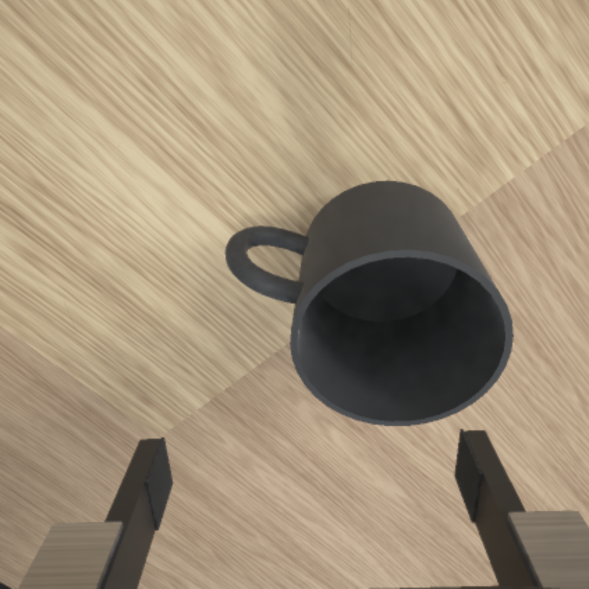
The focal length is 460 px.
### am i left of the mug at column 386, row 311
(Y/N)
Y

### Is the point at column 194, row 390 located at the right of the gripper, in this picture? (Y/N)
N

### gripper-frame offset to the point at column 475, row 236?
91 millimetres right, 21 millimetres up, 132 millimetres forward

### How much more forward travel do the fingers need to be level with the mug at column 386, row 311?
134 millimetres

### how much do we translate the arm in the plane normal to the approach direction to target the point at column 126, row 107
91 millimetres left, 87 millimetres up

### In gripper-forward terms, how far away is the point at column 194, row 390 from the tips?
154 millimetres

